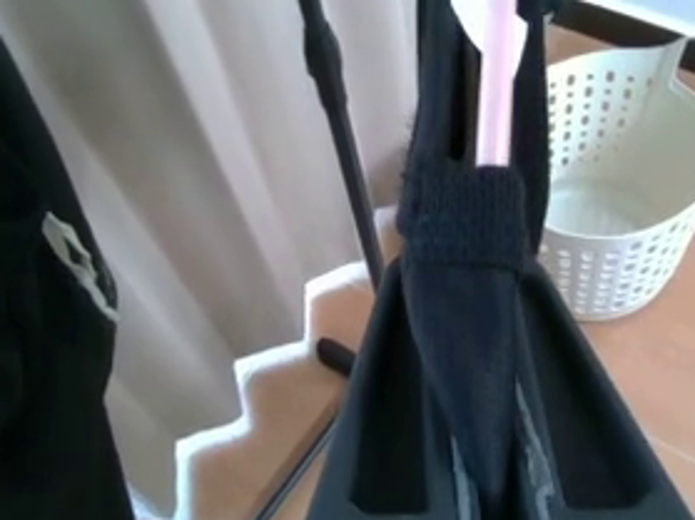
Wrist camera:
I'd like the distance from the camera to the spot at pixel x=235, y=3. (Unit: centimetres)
96.7 centimetres.
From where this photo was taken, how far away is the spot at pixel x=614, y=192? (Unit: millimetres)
1558 millimetres.
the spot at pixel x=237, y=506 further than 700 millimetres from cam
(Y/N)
Y.
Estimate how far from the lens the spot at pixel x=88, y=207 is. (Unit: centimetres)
95.8 centimetres.
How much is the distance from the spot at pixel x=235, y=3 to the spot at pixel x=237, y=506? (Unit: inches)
33.0 inches.
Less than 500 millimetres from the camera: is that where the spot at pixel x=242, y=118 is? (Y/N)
N.
